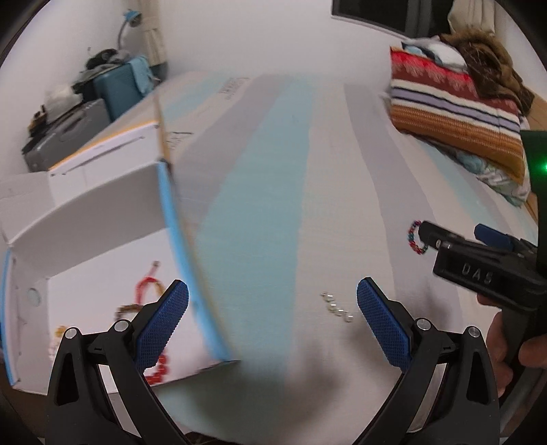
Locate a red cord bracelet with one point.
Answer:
[145,282]

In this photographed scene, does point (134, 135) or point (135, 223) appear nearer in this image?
point (135, 223)

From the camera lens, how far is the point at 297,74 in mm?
933

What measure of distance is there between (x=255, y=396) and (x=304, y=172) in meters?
0.394

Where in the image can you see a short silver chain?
(337, 307)

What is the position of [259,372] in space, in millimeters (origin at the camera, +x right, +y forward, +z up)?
(-14, 193, -164)

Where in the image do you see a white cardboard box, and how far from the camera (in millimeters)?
(103,219), 229 millimeters

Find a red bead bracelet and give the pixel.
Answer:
[157,371]

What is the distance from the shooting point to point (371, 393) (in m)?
0.170

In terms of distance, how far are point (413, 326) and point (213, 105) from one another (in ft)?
2.812

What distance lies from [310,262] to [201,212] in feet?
0.626

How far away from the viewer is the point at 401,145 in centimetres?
58.0

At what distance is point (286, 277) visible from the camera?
0.269 metres

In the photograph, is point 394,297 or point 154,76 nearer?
point 394,297

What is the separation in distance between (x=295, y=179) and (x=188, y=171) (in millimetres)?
223

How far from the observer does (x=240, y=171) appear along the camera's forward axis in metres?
0.413

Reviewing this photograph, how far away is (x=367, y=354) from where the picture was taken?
0.203 metres

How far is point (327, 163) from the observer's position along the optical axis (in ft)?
1.484

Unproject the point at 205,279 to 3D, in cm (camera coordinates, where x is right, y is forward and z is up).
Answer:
(-8.8, 26.2, -7.2)

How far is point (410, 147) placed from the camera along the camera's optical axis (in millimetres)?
579

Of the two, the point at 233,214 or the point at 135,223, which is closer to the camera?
the point at 135,223
